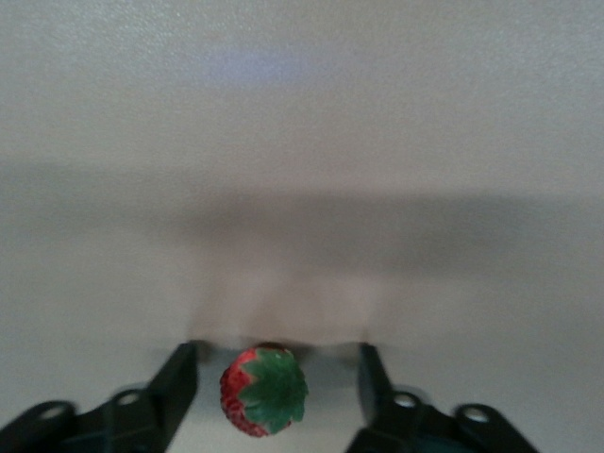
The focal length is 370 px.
Q1. So how far away from us is the strawberry in this picture? Tell me briefly. (Use N/A if it's out of view.)
A1. Measured from the camera, the strawberry is 5.2 in away.

Q2. At what distance from the camera does pixel x=187, y=267 appear? Tell me briefly.
A2. The distance between the lens and pixel x=187, y=267 is 5.4 in.

Q3. Please tell me the depth of pixel x=462, y=249 as seen from the camera. Tell me briefly.
A3. In this image, the depth of pixel x=462, y=249 is roughly 5.2 in.

